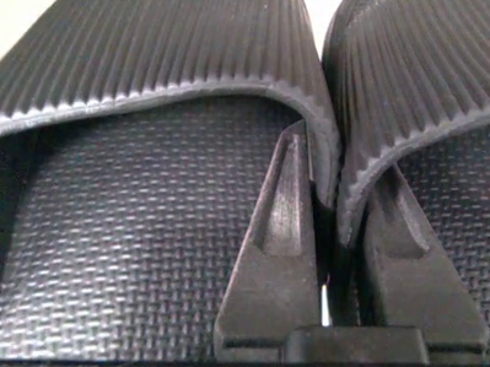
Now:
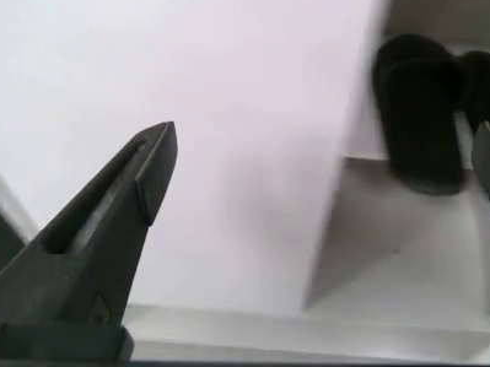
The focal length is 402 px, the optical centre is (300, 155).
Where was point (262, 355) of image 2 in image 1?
out of view
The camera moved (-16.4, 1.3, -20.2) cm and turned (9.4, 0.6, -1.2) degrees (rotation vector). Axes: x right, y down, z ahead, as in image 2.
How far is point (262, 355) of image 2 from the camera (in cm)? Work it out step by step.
In image 1: out of view, so can't triangulate
Estimated depth ≈ 50.4 cm
